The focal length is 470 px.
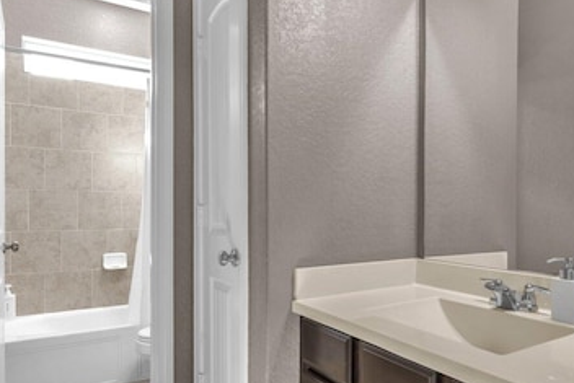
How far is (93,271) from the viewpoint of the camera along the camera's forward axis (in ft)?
12.4

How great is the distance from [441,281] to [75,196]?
3036 millimetres

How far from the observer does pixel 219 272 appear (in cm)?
189

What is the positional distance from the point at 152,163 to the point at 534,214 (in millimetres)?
1555

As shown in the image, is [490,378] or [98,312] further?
[98,312]

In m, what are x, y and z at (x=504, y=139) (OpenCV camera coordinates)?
(0.70, -0.17, 1.45)

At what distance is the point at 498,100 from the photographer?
4.85ft

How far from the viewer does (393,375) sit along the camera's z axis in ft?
3.50

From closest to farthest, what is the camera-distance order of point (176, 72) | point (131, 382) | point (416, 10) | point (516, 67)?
point (516, 67) < point (416, 10) < point (176, 72) < point (131, 382)

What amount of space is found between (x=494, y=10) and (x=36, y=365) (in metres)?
2.92

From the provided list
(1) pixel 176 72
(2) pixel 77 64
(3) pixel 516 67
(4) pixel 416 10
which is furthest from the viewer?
(2) pixel 77 64

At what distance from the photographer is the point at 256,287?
1.52 m

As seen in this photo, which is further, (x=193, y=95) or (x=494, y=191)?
(x=193, y=95)

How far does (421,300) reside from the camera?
4.70ft

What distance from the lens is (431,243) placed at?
1699mm

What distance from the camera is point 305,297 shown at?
1511 mm

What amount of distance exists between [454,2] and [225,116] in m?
0.93

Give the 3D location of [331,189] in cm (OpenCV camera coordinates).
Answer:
(16, 0, 157)

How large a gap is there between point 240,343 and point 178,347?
63cm

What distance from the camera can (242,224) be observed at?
1.62m

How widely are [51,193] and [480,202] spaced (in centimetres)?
320

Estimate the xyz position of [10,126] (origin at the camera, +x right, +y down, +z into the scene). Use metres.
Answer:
(-1.92, -0.44, 3.58)

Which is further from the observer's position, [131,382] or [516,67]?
[131,382]
